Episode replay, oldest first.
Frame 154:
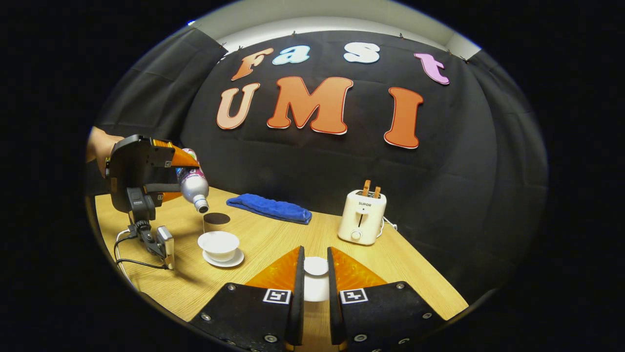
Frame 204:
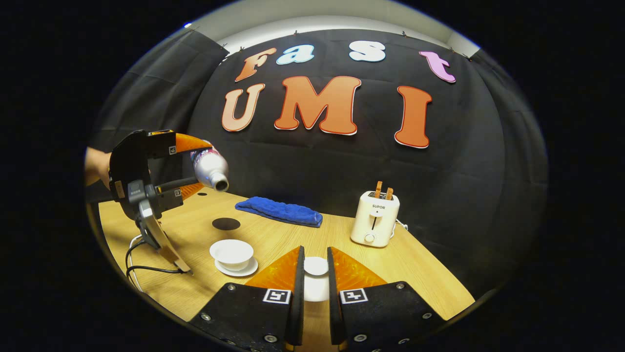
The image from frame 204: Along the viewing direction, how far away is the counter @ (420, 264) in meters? 0.272
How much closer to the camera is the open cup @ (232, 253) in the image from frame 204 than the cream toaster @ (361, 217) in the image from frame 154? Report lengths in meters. 0.168
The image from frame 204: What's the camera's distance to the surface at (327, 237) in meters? 0.461
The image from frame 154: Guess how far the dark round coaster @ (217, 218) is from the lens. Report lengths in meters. 0.441
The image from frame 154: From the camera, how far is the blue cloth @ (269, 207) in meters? 0.607
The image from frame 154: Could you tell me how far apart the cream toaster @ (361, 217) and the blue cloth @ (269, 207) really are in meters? 0.375
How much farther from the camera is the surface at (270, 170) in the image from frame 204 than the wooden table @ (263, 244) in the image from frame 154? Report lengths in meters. 0.319
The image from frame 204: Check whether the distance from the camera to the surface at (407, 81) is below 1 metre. yes
